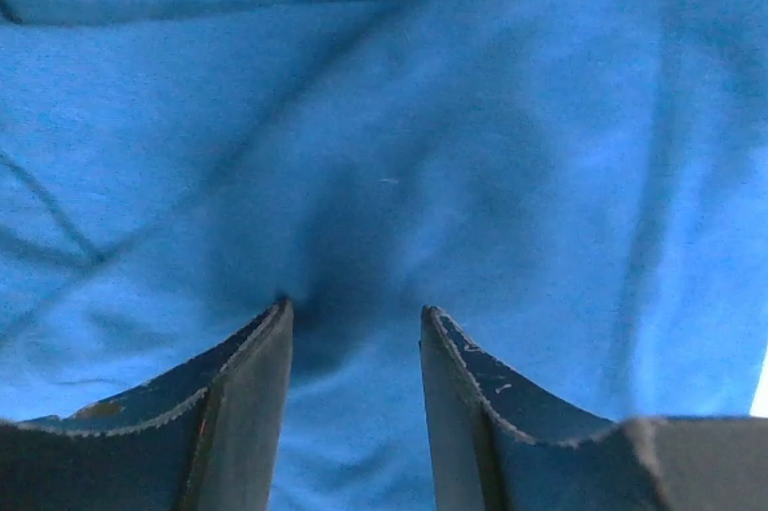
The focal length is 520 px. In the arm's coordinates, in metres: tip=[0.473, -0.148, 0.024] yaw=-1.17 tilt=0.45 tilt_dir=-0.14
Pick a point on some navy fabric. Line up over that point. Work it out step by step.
Navy fabric: pixel (530, 132)
Where the gripper would land: (350, 299)
Error right in the picture ≈ 0.049 m
Error up in the picture ≈ 0.049 m
Picture right, in the arm's axes = (cos(yaw), sin(yaw)) = (cos(-1.17), sin(-1.17)) = (0.390, -0.921)
Picture up, in the arm's axes = (-sin(yaw), cos(yaw)) = (0.921, 0.390)
Move = error right · picture right + error up · picture up = 0.049 · (0.390, -0.921) + 0.049 · (0.921, 0.390) = (0.064, -0.026) m
Target = tip + move = (0.473, -0.148) + (0.064, -0.026) = (0.537, -0.174) m
Distance to move = √(0.064² + (-0.026)²) = 0.069 m
Lined up to begin with (within 0.02 m)? 0.069 ≥ 0.02, so no
